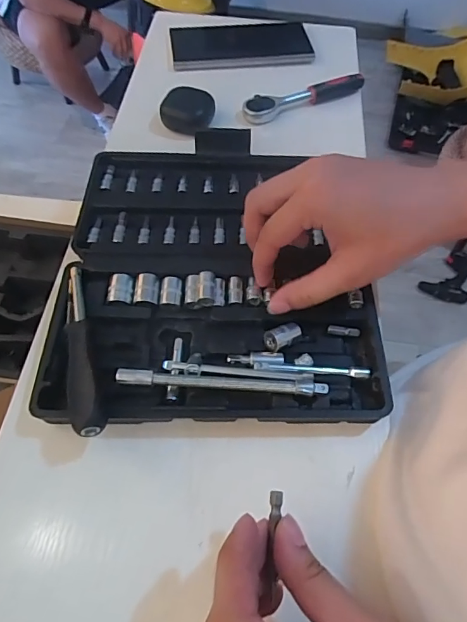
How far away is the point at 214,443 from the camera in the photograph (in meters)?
0.294

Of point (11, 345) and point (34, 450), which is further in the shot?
point (11, 345)

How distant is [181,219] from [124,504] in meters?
0.218

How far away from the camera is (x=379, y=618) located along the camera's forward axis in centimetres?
19.5

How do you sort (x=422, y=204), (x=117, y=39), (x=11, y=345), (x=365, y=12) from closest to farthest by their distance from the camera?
1. (x=422, y=204)
2. (x=11, y=345)
3. (x=117, y=39)
4. (x=365, y=12)

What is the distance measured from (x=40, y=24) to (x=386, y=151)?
1530 mm

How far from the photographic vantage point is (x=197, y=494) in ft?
0.914

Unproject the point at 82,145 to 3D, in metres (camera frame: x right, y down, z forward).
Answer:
(-0.607, -0.668, 1.859)

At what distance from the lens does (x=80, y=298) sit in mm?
324

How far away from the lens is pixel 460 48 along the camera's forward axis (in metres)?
2.110

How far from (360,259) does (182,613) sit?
223 millimetres

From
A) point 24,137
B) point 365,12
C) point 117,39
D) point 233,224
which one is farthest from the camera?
point 365,12

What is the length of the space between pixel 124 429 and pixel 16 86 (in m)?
2.427

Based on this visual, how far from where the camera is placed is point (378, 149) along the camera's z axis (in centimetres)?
216.8

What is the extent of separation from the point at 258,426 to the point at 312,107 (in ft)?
1.142

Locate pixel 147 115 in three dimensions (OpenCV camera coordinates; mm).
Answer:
(-106, -244, 570)

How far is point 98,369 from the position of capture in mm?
298

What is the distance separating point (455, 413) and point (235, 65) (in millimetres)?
433

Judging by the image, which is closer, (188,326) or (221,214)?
(188,326)

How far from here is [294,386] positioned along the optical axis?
0.284 meters

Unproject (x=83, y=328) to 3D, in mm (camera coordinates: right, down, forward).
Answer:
(-96, 11, 295)

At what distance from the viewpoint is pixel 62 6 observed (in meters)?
1.507
